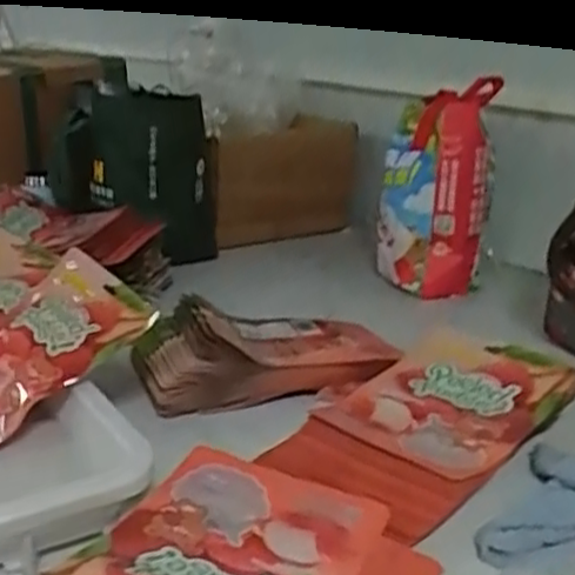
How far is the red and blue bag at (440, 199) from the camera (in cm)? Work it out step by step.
Edges: (447, 90), (423, 297)
True size ≈ 29.4 cm
Size in pixels = √((447 − 423)² + (297 − 90)²) = 208 px
Focal length ≈ 820 px
Distance from the camera = focal length × true size / size in pixels = 820 × 29.4 / 208 = 115.9 cm
